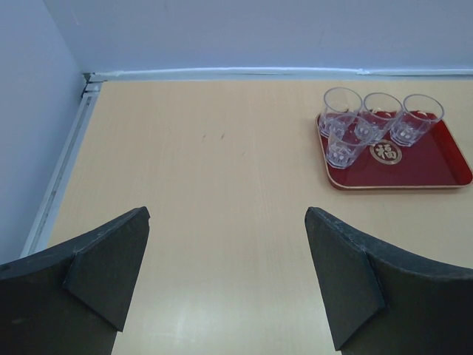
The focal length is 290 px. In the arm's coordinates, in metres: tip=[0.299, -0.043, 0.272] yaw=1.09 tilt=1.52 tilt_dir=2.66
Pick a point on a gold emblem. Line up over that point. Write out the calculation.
Gold emblem: pixel (385, 151)
Going straight down, the gripper lands at: (232, 317)
Error right in the image ≈ 0.266 m
Error up in the image ≈ 0.265 m
Image right, in the arm's axes = (cos(yaw), sin(yaw)) = (cos(1.09), sin(1.09)) = (0.462, 0.887)
Image up, in the arm's axes = (-sin(yaw), cos(yaw)) = (-0.887, 0.462)
Move = error right × image right + error up × image up = 0.266 × (0.462, 0.887) + 0.265 × (-0.887, 0.462) = (-0.112, 0.358) m
New position = tip + move = (0.299, -0.043) + (-0.112, 0.358) = (0.187, 0.315) m
Length of the move = √((-0.112)² + 0.358²) = 0.375 m
Lined up before moving (within 0.02 m)? 0.375 ≥ 0.02, so no
